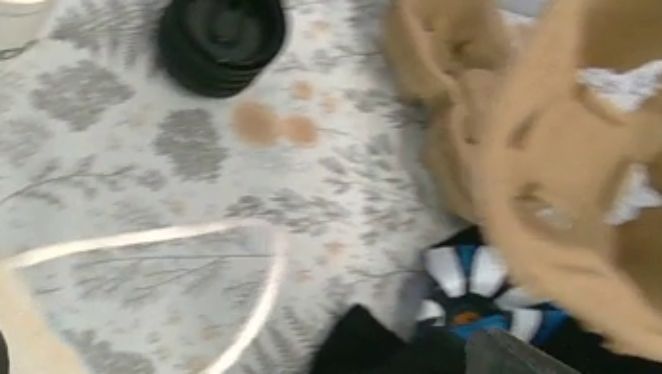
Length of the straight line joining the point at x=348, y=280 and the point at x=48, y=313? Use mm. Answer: ~237 mm
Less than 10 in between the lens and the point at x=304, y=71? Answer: No
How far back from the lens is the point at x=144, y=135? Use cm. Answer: It's 61.7 cm away.
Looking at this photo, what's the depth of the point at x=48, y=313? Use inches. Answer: Maybe 21.1 in.
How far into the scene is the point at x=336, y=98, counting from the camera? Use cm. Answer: Roughly 71.6 cm from the viewpoint.
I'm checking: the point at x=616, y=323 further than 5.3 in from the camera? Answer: Yes
